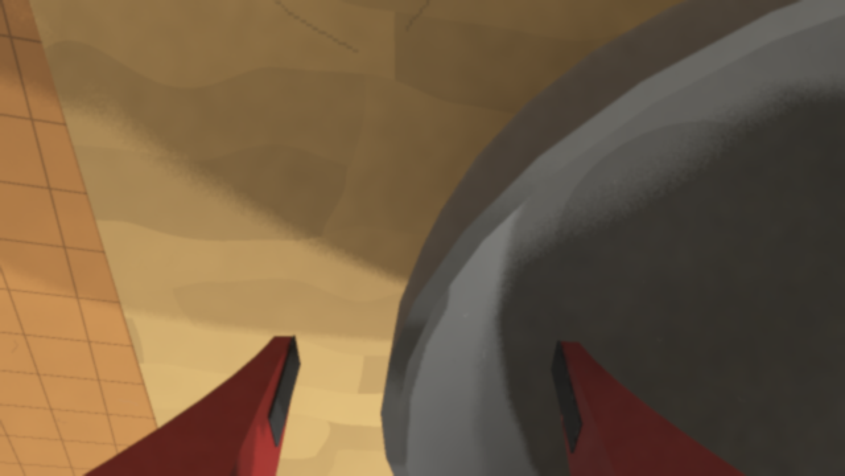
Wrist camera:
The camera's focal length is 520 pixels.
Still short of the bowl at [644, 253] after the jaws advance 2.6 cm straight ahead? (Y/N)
Y

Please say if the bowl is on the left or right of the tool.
right

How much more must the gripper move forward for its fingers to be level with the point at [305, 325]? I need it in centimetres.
approx. 3.9 cm

